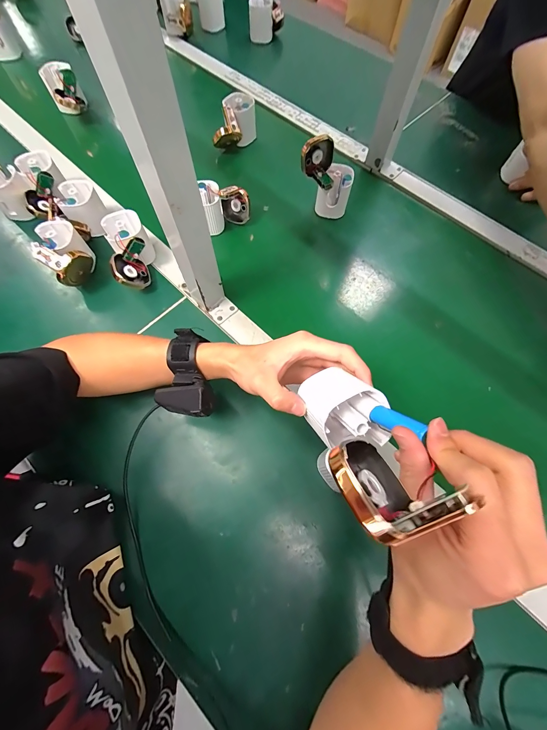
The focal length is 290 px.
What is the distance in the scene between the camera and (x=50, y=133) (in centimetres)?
87.4

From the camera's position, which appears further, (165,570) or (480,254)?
(480,254)

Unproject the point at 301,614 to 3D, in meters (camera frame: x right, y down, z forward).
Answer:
(0.030, 0.270, 0.318)

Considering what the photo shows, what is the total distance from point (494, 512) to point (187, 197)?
0.323m

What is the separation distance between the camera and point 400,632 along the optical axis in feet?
0.622

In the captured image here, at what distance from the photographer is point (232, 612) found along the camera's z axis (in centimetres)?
31.7

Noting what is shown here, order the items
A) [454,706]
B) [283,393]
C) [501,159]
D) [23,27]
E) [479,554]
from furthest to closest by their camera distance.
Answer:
1. [23,27]
2. [501,159]
3. [454,706]
4. [283,393]
5. [479,554]

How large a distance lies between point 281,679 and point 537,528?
309 millimetres

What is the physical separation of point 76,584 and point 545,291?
28.94 inches

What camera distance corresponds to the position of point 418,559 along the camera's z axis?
0.168 m

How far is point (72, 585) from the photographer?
259 mm

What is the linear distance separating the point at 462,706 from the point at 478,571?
30.4 cm

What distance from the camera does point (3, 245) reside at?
52.0 centimetres

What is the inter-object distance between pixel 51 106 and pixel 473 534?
1.245 m

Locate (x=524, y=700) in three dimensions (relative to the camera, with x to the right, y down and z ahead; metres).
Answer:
(0.255, 0.341, 0.298)

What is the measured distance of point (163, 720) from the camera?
0.837ft

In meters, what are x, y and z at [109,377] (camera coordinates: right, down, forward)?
(-0.191, 0.014, 0.342)

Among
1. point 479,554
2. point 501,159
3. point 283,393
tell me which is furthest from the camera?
point 501,159

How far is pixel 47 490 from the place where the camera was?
0.852 ft

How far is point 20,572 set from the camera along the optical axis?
20.2 cm

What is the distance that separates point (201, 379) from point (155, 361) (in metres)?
0.057

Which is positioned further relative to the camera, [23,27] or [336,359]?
[23,27]
